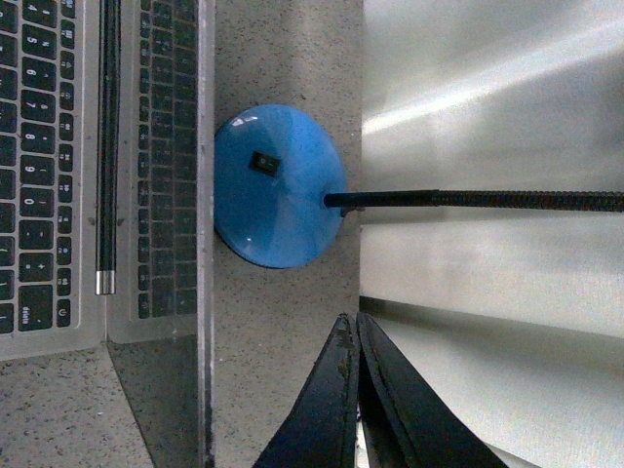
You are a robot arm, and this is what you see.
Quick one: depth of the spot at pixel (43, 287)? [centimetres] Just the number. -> 22.9
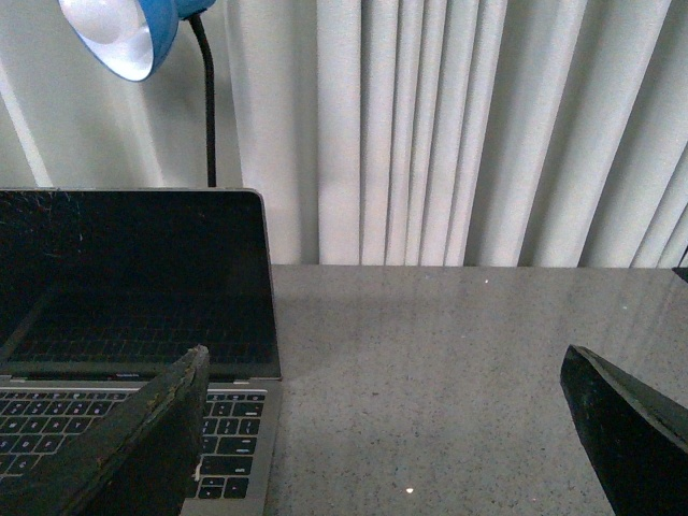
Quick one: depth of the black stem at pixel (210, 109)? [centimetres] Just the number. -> 45.6
